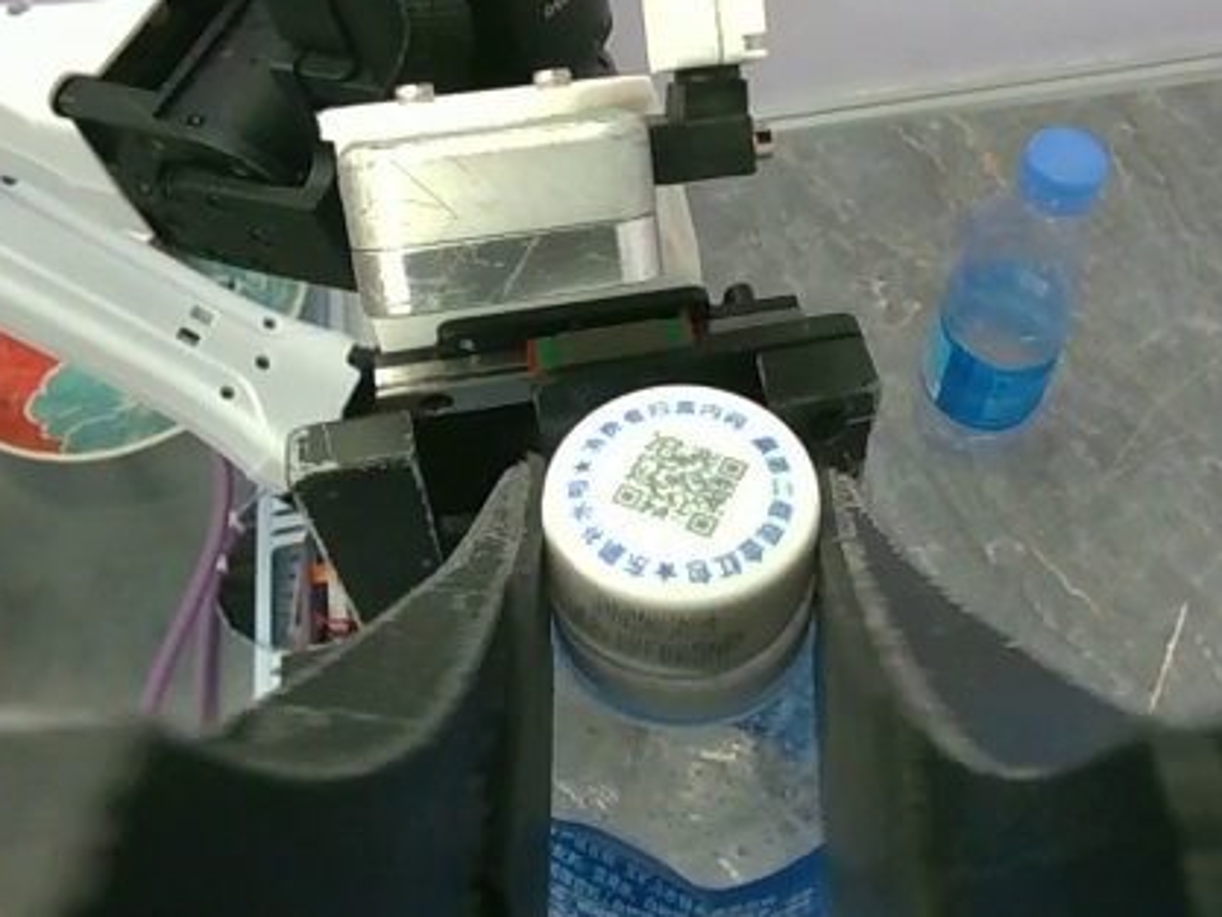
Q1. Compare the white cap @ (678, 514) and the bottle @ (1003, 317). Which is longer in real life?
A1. bottle

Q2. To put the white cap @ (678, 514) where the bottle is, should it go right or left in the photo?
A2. right

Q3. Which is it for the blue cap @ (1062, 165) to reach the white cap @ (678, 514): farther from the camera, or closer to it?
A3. closer

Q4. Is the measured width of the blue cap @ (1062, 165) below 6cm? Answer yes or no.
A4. Yes

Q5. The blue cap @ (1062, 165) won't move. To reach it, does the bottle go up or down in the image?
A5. up

